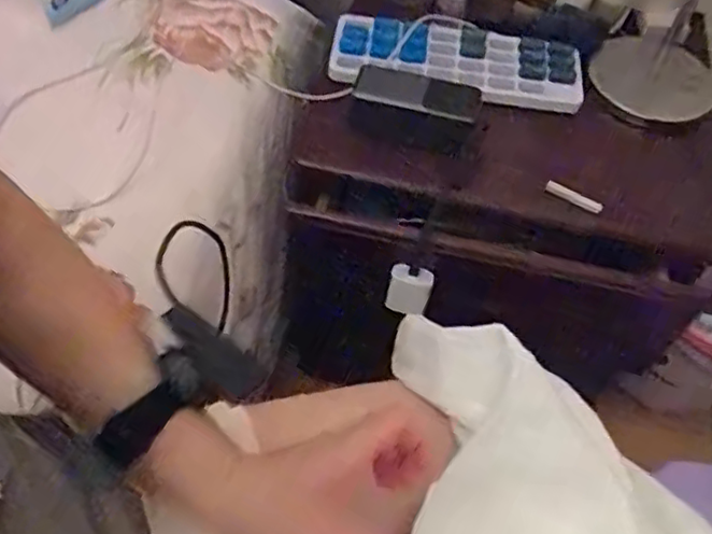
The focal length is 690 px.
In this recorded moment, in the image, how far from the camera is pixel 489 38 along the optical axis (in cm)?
81.4

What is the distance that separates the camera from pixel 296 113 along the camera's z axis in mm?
753

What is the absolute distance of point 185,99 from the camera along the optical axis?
726 mm

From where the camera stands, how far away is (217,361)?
417 mm

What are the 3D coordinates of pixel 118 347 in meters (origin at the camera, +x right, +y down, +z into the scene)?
(-0.141, 0.048, 0.411)

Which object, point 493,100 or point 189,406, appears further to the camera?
point 493,100

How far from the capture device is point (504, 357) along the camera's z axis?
49.5cm

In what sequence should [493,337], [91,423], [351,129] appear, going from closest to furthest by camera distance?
[91,423]
[493,337]
[351,129]

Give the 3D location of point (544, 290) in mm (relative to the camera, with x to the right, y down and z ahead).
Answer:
(194, 24, 710)

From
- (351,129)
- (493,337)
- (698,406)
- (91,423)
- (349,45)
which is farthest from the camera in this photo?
(698,406)

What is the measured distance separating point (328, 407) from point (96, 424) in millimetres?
205

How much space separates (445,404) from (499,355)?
2.24 inches

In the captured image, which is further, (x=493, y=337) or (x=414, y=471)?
(x=493, y=337)

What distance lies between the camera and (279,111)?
758mm

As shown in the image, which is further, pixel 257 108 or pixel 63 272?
pixel 257 108

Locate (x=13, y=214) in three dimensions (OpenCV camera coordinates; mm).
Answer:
(-195, -30, 394)

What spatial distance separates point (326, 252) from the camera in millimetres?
743

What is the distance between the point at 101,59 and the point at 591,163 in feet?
1.777

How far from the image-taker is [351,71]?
0.764 meters

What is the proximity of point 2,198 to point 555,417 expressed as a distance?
0.376 meters

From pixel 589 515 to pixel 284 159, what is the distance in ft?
1.523

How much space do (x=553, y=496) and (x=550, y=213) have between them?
1.050 feet

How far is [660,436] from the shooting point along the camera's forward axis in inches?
44.58
